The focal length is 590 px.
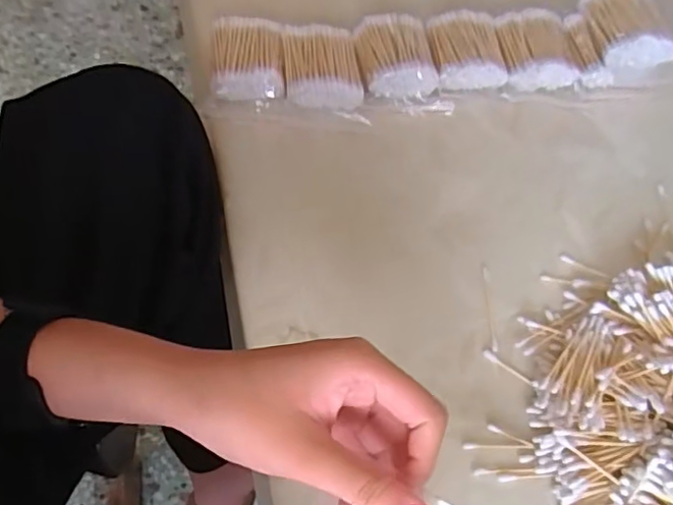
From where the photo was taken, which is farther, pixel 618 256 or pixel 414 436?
pixel 618 256

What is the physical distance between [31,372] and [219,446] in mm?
97

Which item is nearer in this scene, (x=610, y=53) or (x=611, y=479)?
(x=611, y=479)

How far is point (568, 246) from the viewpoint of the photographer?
476mm

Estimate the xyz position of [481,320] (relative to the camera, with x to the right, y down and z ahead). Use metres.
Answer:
(0.107, 0.052, 0.441)

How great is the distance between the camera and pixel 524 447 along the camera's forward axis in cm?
39.2

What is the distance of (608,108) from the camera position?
53.7cm

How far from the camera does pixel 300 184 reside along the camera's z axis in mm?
482

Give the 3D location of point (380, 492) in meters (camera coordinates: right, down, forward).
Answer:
(0.016, 0.091, 0.213)

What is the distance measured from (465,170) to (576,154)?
99mm

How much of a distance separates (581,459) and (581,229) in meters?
0.191

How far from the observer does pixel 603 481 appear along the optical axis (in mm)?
372

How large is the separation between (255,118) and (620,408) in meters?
0.352

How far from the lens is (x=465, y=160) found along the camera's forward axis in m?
0.510

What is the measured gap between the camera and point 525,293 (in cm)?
45.3

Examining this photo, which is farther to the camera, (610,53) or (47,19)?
(47,19)

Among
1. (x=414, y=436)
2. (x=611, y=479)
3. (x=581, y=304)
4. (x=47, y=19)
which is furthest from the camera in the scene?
(x=47, y=19)

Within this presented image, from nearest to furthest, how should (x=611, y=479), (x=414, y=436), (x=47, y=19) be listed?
1. (x=414, y=436)
2. (x=611, y=479)
3. (x=47, y=19)

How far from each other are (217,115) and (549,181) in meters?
0.279

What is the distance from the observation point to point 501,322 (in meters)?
0.439

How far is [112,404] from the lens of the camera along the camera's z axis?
9.75 inches

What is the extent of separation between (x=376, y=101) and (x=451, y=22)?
10.5 centimetres

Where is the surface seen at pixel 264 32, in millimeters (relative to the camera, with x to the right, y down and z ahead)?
(-63, -184, 529)
